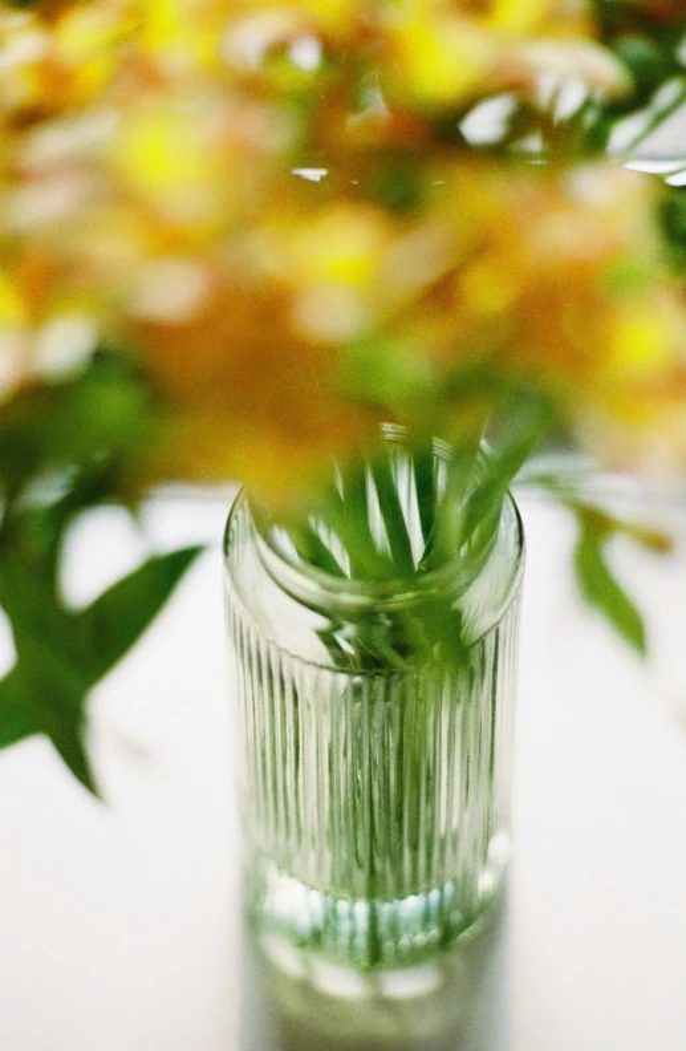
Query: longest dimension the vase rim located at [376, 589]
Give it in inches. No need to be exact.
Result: 3 inches
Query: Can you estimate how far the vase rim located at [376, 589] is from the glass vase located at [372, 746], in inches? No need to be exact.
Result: 3 inches
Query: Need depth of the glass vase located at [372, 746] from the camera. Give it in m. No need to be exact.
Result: 0.62 meters
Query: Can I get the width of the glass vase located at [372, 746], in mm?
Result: 81 millimeters
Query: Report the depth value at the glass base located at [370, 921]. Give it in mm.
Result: 681 millimeters
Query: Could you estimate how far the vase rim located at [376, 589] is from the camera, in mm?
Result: 565 millimeters
